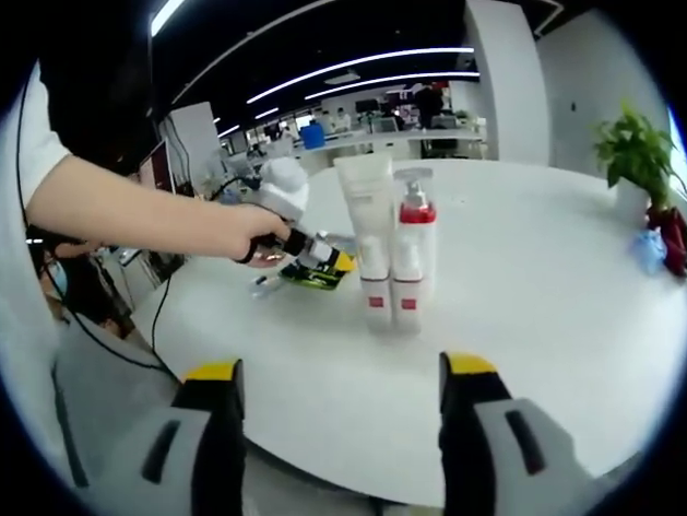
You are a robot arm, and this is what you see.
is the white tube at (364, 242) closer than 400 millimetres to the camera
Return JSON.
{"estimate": true}
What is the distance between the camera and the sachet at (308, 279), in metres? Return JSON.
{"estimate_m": 0.368}
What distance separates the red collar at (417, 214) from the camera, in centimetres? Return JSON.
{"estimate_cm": 21.1}
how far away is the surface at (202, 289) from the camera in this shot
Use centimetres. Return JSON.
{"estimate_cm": 42.4}
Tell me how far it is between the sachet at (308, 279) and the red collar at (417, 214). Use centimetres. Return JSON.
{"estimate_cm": 21.7}
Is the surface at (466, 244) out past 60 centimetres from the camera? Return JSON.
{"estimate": false}
